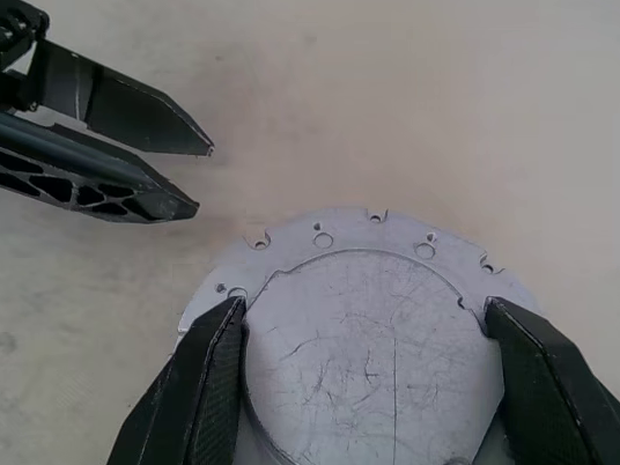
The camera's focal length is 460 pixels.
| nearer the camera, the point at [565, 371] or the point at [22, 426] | the point at [565, 371] |
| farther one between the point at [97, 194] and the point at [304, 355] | the point at [97, 194] |
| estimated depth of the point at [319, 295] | 10cm |
